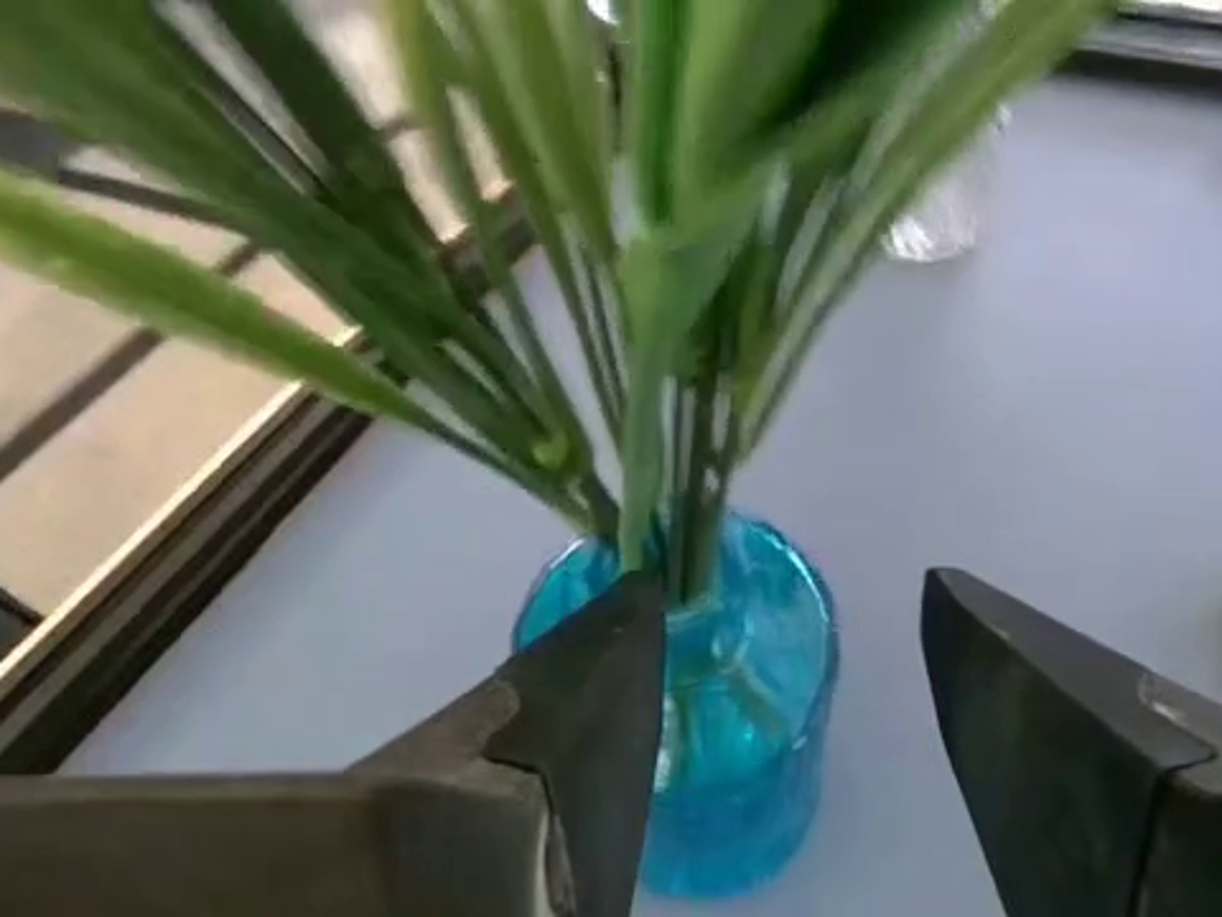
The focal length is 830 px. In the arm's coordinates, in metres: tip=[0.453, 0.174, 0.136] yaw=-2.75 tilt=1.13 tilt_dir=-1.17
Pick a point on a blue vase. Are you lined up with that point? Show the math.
Blue vase: pixel (752, 640)
Spot straight below the gripper: (787, 775)
Offset right in the image ~ -0.005 m
Offset up in the image ~ 0.018 m
Image right, in the arm's axes = (cos(yaw), sin(yaw)) = (cos(-2.75), sin(-2.75)) = (-0.924, -0.382)
Image up, in the arm's axes = (-sin(yaw), cos(yaw)) = (0.382, -0.924)
Move = offset right * image right + offset up * image up = -0.005 * (-0.924, -0.382) + 0.018 * (0.382, -0.924) = (0.011, -0.015) m
Goal = tip + move = (0.453, 0.174) + (0.011, -0.015) = (0.464, 0.159) m
Distance to move = sqrt(0.011**2 + (-0.015)**2) = 0.019 m
Lined up (within 0.02 m)? 0.019 < 0.02, so yes
